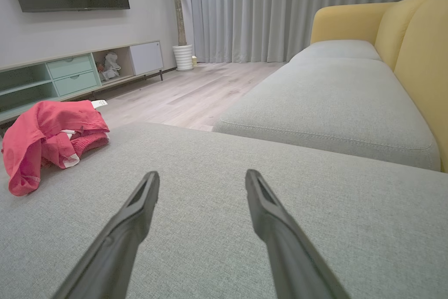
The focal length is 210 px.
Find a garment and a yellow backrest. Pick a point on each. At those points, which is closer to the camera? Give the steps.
Garment: at (50, 139), depth ≈ 40.5 cm
Yellow backrest: at (432, 73), depth ≈ 61.4 cm
Compare the depths: 40.5 < 61.4
Answer: garment
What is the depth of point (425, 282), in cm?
16.9
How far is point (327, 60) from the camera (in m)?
1.17
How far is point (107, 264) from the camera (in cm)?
6.2
